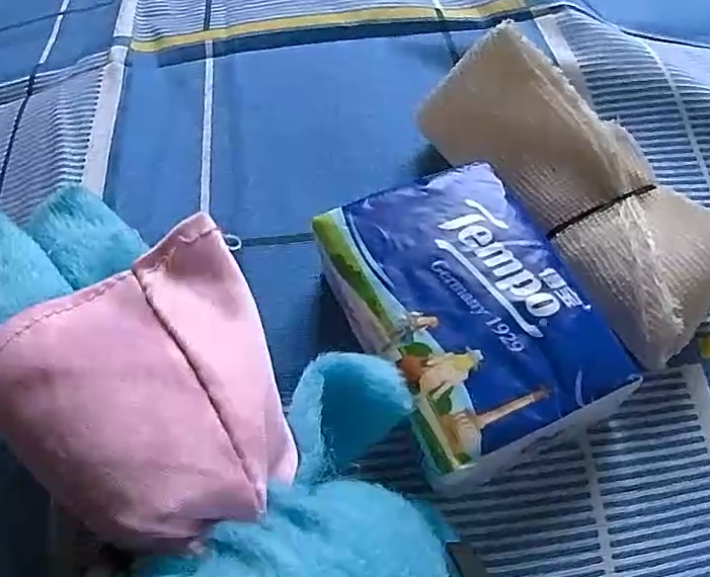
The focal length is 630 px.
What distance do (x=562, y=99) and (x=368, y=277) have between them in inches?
3.32

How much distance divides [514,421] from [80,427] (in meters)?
0.087

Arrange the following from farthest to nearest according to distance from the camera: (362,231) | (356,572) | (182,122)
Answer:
(182,122)
(362,231)
(356,572)

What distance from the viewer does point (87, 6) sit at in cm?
26.3

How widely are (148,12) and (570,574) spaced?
27.1 cm

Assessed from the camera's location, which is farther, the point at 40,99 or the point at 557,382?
the point at 40,99

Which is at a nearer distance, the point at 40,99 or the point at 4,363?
the point at 4,363

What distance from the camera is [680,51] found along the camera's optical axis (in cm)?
23.9

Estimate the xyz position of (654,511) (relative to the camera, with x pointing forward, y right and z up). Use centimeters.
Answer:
(13.8, 7.8, -5.3)

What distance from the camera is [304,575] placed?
0.281 feet

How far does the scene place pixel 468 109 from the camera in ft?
0.603

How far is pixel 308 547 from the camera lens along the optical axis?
0.091 metres

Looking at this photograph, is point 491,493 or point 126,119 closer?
point 491,493

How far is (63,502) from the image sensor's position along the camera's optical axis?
102mm

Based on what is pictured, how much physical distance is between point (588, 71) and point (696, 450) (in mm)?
146

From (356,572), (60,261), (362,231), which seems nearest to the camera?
(356,572)

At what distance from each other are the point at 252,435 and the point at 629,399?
4.18 inches

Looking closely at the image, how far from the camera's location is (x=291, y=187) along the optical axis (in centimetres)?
19.5

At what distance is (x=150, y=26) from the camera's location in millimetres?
248

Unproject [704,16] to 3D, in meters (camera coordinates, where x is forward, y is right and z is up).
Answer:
(0.264, 0.182, 0.146)

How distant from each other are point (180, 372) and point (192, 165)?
0.366ft

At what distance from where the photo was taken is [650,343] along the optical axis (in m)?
0.145

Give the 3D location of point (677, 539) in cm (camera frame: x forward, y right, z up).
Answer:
(13.4, 8.4, -5.9)
